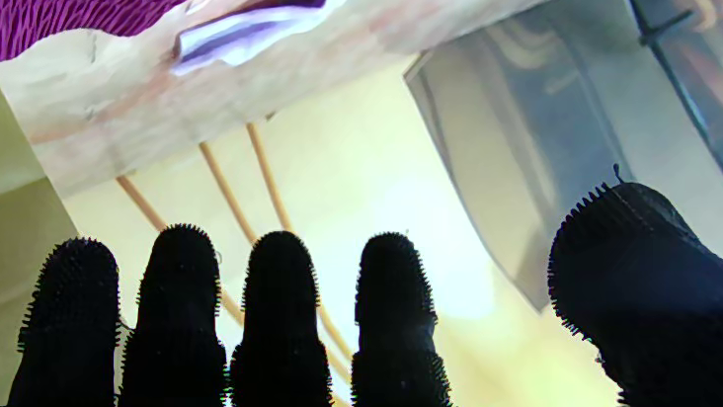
1. Find the distance between the spot at x=2, y=87 and the spot at x=500, y=274.
A) 65.1 centimetres B) 39.8 centimetres
A
2. depth of the spot at x=424, y=78 relative to the spot at x=72, y=54, how much more
A) 31.9 centimetres B) 48.7 centimetres
B
3. Relative to the camera, is the spot at x=652, y=118 nearer than the spot at x=478, y=270?
A) No B) Yes
A
4. i need the depth for the spot at x=526, y=207
A) 82.4 centimetres B) 49.0 centimetres
A
5. What depth does the camera see the spot at x=500, y=274 at?
A) 38.4 centimetres B) 19.1 centimetres C) 154.6 centimetres D) 77.0 centimetres
D
6. Is the spot at x=2, y=87 at less than 20 centimetres from the camera?
A) Yes B) No
B
